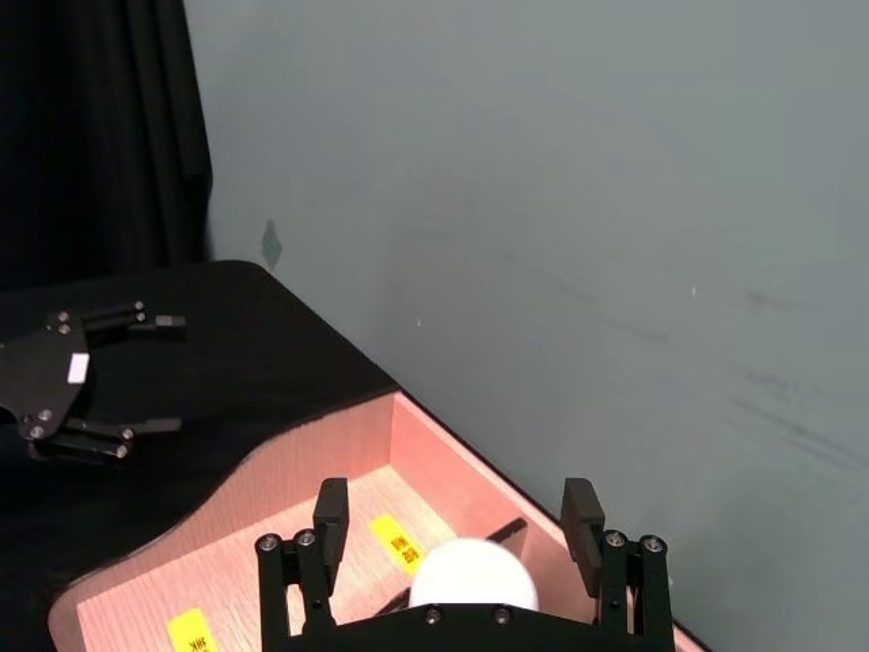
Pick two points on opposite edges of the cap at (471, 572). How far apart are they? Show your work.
True size ~ 3.2 cm
Edges: (417, 571), (529, 575)
Apparent size = sqrt((529 - 417)**2 + (575 - 571)**2) = 112 px
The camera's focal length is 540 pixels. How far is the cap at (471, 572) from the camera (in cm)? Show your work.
Distance = focal length * true size / apparent size = 540 * 3.2 / 112 = 15.4 cm
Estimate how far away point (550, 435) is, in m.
0.418
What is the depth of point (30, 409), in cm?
28.3
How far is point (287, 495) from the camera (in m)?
0.294
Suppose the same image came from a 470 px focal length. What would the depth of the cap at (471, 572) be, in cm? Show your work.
Distance = focal length * true size / apparent size = 470 * 3.2 / 112 = 13.4 cm
